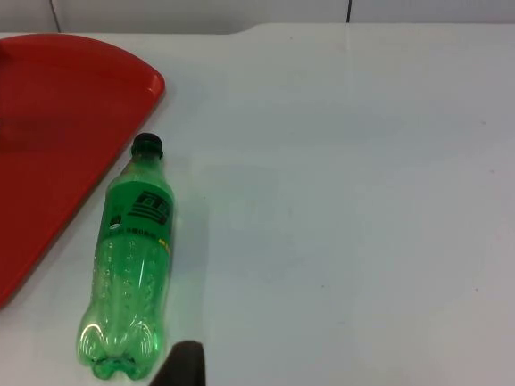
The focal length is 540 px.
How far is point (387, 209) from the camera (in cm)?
51.5
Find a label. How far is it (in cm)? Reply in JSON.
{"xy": [138, 209], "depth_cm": 44.9}
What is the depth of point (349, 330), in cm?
43.4
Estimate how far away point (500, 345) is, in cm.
42.1
